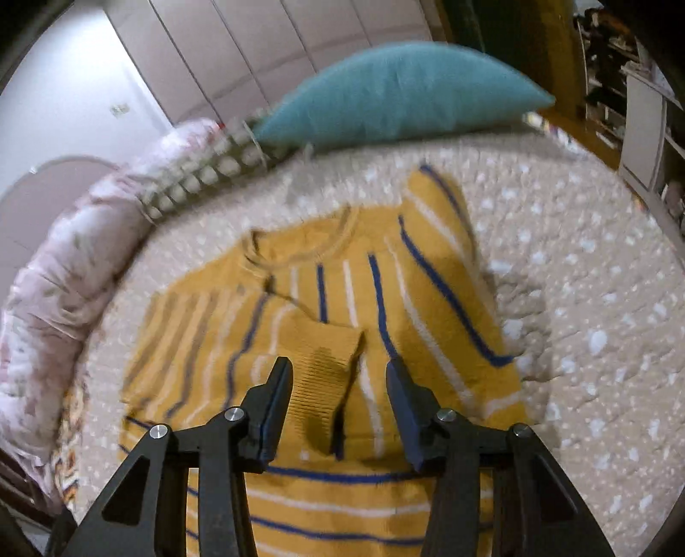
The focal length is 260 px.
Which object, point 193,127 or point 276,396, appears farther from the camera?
point 193,127

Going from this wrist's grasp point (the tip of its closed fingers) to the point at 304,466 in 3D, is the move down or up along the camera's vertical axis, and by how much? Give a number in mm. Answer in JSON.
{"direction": "down", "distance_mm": 66}

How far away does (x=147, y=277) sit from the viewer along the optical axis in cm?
40.9

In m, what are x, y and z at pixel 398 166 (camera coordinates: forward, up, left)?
(0.286, 0.155, -0.074)

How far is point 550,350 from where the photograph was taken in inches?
4.88

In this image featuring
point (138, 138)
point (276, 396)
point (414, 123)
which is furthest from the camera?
point (138, 138)

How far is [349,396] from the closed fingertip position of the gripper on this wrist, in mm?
31

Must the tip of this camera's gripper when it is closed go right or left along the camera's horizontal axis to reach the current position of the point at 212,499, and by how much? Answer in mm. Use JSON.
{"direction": "left", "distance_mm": 31}

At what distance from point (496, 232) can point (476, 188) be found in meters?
0.065

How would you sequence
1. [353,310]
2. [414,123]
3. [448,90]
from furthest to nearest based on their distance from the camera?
[414,123] > [448,90] > [353,310]

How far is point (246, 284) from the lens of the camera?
24.9cm

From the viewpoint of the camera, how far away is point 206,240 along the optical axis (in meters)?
0.382

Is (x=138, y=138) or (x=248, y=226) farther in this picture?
(x=138, y=138)

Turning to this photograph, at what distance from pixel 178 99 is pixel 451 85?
230.1 centimetres

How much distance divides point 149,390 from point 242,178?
38.2 centimetres

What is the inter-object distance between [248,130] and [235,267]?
0.259m

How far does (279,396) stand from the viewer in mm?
93

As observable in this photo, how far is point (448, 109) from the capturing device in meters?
0.259

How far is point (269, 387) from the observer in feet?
0.312

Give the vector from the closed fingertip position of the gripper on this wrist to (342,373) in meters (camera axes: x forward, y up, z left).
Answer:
(0.021, -0.009, -0.002)

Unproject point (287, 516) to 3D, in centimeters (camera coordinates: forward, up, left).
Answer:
(11.6, -13.5, 3.1)

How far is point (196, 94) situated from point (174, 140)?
1.242 m

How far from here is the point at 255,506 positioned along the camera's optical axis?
126mm

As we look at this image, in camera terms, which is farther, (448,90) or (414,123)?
(414,123)

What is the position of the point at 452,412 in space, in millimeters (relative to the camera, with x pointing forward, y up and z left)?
(76, -39, -39)

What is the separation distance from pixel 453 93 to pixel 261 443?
0.389m

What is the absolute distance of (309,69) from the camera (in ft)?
4.410
